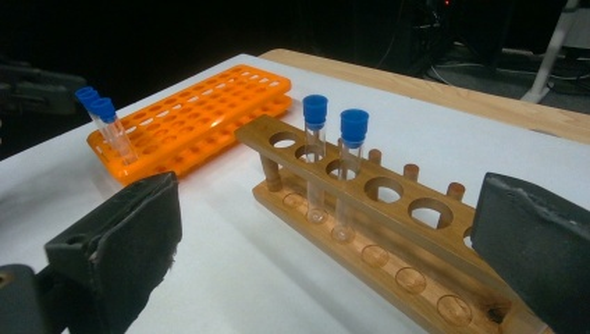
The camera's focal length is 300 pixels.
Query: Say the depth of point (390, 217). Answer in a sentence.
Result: The distance from the camera to point (390, 217) comes out to 16.4 cm.
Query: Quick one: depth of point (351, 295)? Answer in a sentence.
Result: The estimated depth of point (351, 295) from the camera is 22.1 cm.
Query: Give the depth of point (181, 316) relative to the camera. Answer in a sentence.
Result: In this image, the depth of point (181, 316) is roughly 22.7 cm.
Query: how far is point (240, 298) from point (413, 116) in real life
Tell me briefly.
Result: Point (413, 116) and point (240, 298) sit about 29.7 cm from each other.
